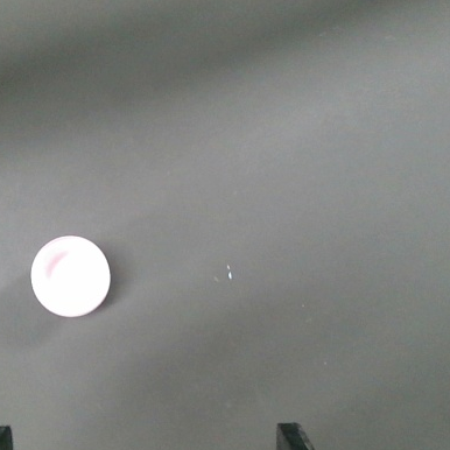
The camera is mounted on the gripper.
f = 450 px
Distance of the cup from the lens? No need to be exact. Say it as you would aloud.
eighteen inches
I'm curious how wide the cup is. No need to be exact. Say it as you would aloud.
three inches
